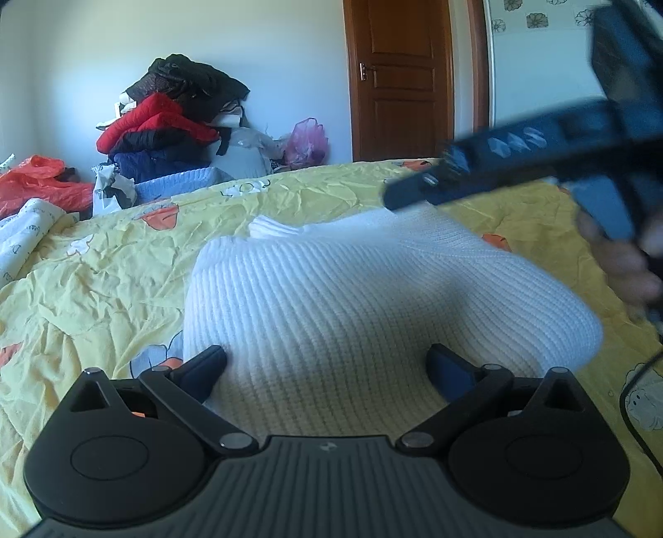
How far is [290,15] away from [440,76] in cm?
127.0

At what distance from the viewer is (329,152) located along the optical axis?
222.8 cm

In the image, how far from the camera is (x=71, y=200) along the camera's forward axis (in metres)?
0.614

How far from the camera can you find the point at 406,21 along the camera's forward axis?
1738 millimetres

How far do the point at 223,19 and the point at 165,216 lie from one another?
209.6 cm

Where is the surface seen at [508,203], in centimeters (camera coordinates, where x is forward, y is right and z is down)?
(44.7, 30.5, -12.1)

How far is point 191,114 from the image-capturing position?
146.1cm

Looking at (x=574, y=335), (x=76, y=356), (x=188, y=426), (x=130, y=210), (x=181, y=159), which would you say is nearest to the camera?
(x=188, y=426)

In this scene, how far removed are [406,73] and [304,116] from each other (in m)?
0.880

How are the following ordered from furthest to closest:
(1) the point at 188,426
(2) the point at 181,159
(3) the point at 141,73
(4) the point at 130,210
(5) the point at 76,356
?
(3) the point at 141,73, (2) the point at 181,159, (4) the point at 130,210, (5) the point at 76,356, (1) the point at 188,426

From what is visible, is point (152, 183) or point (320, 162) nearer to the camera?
point (152, 183)

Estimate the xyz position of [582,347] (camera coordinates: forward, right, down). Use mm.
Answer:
(117, 133, 37)

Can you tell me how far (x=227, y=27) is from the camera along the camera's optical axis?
1595 millimetres

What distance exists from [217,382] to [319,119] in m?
2.320

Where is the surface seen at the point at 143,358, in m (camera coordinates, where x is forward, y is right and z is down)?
(0.202, -0.140, 0.064)

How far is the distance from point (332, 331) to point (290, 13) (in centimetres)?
244.5

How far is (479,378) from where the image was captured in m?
0.092

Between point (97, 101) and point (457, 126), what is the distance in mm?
2932

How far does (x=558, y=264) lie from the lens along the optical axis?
0.925 ft

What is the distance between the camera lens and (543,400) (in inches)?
2.55

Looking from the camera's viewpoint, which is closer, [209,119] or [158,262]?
[158,262]

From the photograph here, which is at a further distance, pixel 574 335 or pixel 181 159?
pixel 181 159

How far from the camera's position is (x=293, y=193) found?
506mm
